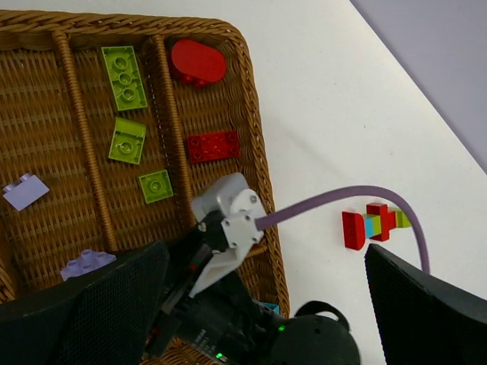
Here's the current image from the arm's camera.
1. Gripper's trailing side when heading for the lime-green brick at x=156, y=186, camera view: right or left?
right
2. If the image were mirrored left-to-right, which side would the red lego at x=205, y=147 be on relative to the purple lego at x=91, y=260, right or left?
left
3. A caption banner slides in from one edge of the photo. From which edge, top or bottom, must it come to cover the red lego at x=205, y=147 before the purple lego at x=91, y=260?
top
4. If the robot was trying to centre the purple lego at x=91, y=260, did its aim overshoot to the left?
no
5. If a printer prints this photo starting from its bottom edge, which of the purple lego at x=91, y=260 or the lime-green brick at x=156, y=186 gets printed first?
the purple lego
